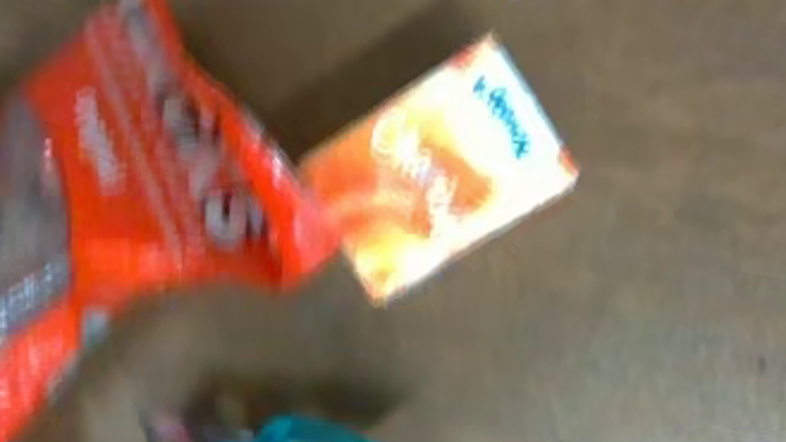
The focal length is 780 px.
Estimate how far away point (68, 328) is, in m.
0.247
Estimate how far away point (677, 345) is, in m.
0.263
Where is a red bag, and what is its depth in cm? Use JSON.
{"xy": [111, 192], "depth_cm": 23.2}
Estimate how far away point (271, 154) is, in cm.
22.9
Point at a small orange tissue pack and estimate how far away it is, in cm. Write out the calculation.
Position in the image: (450, 163)
Edge pixels: (392, 99), (479, 239)
Apparent size = sqrt((479 - 392)^2 + (239 - 99)^2) = 165 px
Physical size: about 5.2 cm
Depth = focal length * physical size / apparent size = 780 * 5.2 / 165 = 24.6 cm
